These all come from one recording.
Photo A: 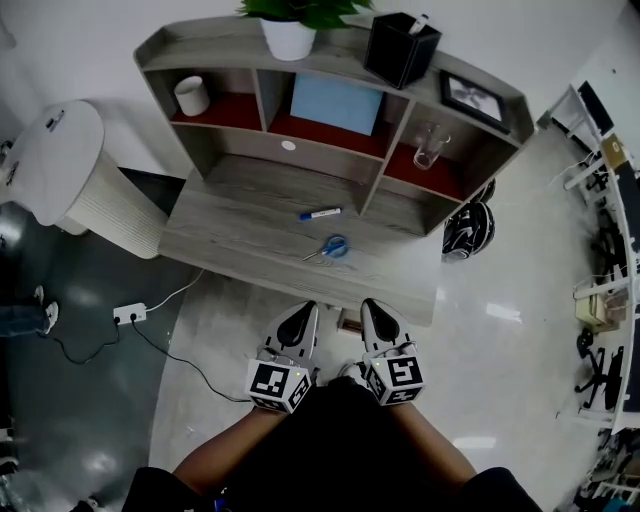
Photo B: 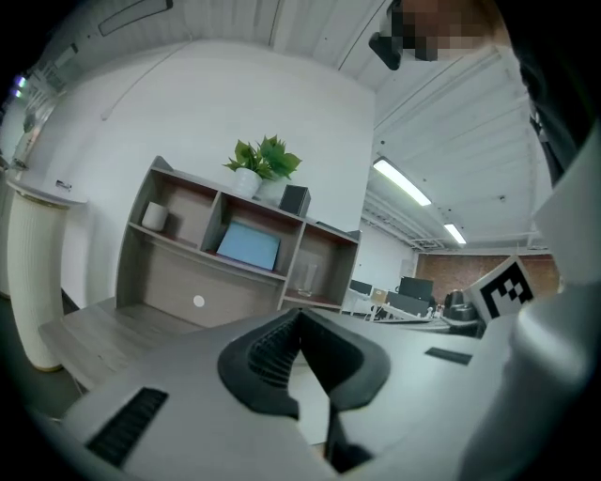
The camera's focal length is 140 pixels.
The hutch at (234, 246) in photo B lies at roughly 499mm from the camera.
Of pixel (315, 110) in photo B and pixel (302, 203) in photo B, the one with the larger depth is pixel (315, 110) in photo B.
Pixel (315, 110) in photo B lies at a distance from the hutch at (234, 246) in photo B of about 916mm.
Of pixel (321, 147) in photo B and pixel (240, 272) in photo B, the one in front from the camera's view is pixel (240, 272) in photo B.
